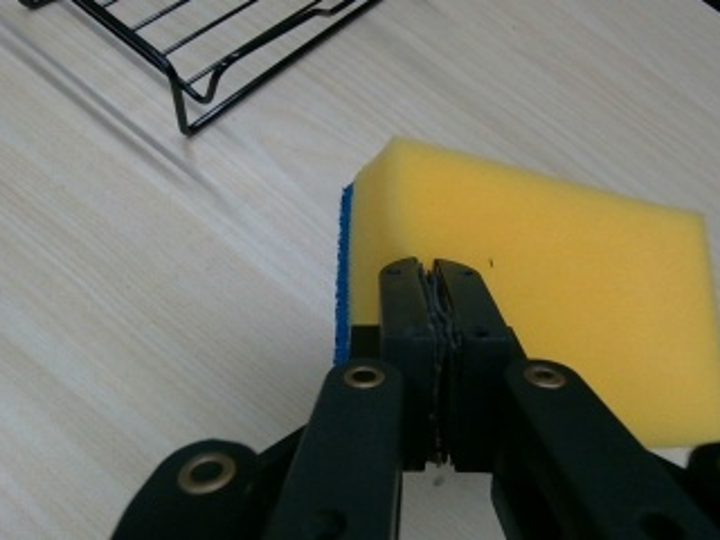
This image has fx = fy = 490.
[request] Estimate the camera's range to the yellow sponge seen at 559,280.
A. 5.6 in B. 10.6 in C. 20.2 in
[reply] A. 5.6 in
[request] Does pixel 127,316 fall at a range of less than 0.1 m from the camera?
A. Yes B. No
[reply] B. No
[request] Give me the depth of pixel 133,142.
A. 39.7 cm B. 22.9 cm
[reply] B. 22.9 cm
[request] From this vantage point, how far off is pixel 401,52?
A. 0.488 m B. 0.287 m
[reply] B. 0.287 m
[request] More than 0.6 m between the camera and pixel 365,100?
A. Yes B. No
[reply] B. No
